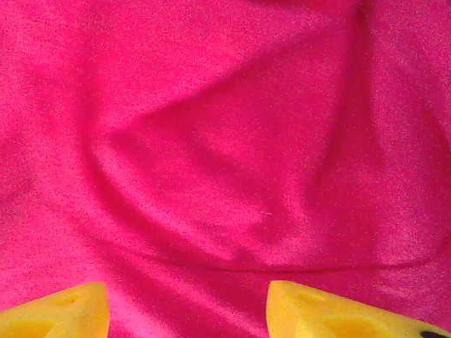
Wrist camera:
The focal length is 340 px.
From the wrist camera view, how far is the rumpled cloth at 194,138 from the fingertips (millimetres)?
74 mm.
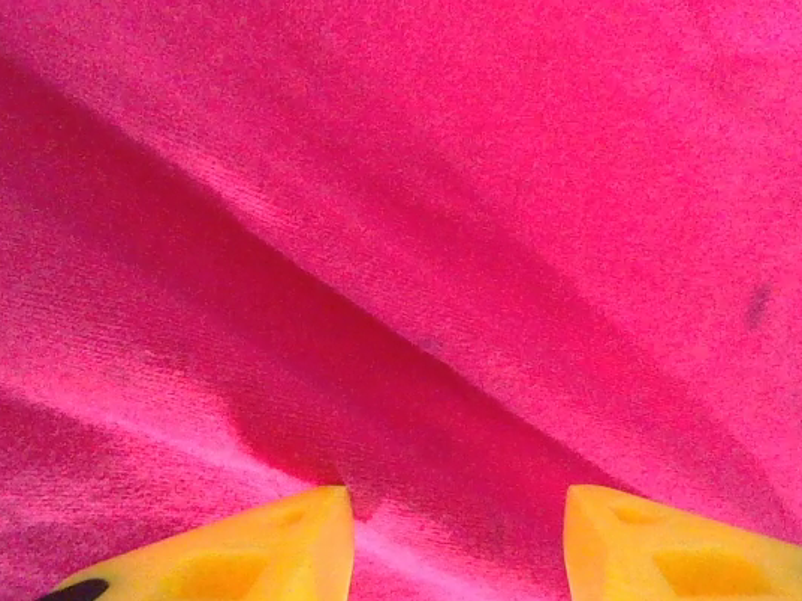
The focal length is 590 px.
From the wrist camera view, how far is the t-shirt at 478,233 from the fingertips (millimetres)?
49 mm.
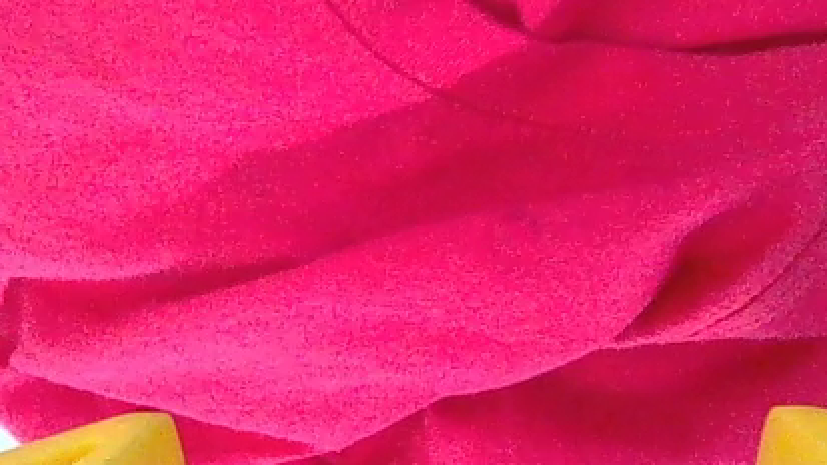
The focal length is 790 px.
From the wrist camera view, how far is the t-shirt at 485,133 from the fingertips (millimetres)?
85 mm.
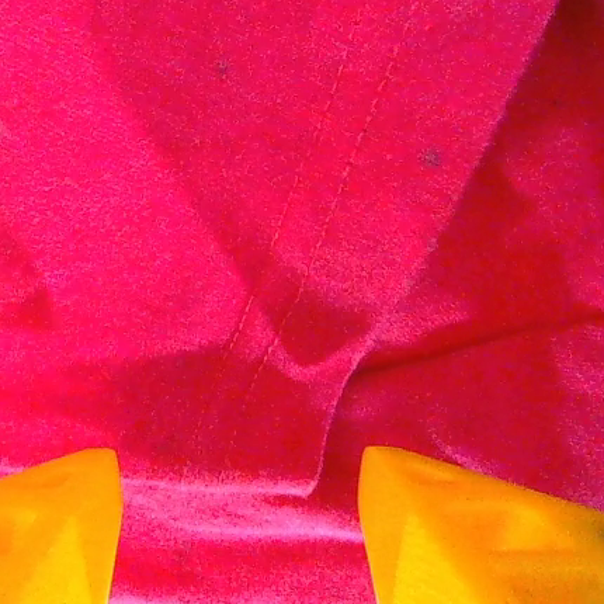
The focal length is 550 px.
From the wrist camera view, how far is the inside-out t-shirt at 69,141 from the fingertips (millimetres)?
62 mm.
